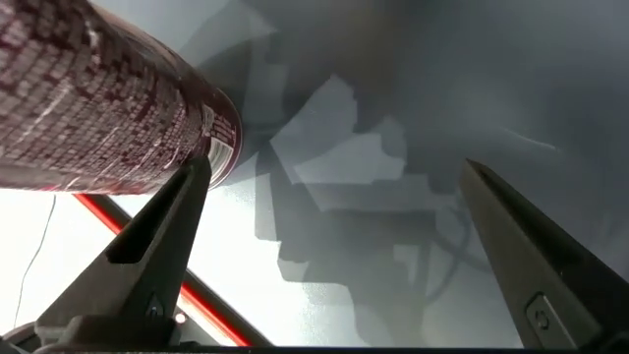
Depth check: which is nearer the camera, the point at 54,97 or the point at 295,88? Answer in a sentence.
It's the point at 54,97.
the depth at the point at 117,122? Answer in a sentence.
The point at 117,122 sits about 8.9 centimetres away.
Determine whether the point at 124,101 or the point at 96,328 is closer to the camera. Answer in a sentence.
The closer one is the point at 96,328.
